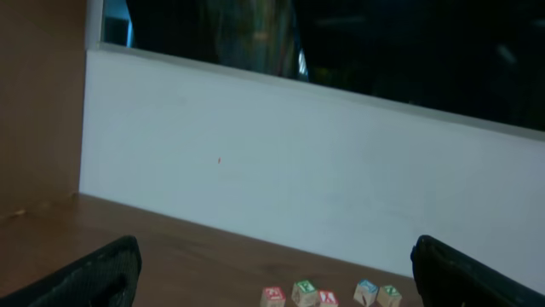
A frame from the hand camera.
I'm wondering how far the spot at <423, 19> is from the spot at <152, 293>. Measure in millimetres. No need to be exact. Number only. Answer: 712
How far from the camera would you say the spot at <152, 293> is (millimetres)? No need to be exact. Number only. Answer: 435
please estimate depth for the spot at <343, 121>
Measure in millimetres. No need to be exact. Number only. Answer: 599
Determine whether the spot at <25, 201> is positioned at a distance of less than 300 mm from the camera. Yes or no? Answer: No.
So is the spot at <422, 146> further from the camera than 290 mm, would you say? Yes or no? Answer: Yes.
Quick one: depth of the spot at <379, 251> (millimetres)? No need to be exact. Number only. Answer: 637
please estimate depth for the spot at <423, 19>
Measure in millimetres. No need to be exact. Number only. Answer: 558
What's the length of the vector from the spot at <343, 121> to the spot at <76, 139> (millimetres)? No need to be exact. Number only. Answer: 642
